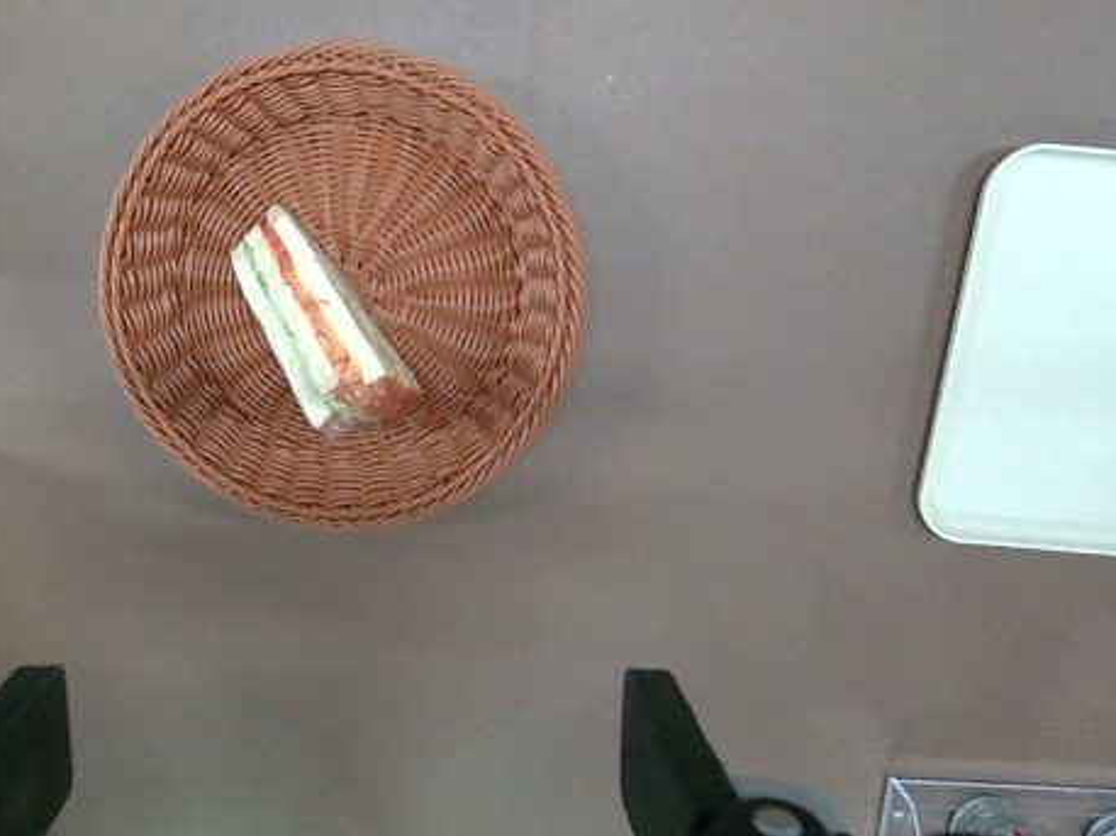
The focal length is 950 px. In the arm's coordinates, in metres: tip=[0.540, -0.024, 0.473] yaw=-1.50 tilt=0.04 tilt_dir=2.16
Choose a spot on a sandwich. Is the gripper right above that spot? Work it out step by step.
Sandwich: pixel (349, 379)
Spot straight below the gripper: (425, 330)
Gap right in the picture ≈ -0.038 m
Gap up in the picture ≈ -0.011 m
Picture right, in the arm's axes = (cos(yaw), sin(yaw)) = (cos(-1.50), sin(-1.50)) = (0.071, -0.997)
Picture up, in the arm's axes = (-sin(yaw), cos(yaw)) = (0.997, 0.071)
Move = gap right × picture right + gap up × picture up = -0.038 × (0.071, -0.997) + (-0.011) × (0.997, 0.071) = (-0.014, 0.037) m
Goal = tip + move = (0.540, -0.024) + (-0.014, 0.037) = (0.526, 0.013) m
Distance to move = √((-0.014)² + 0.037²) = 0.040 m
Lined up (within 0.02 m)? 0.040 ≥ 0.02, so no
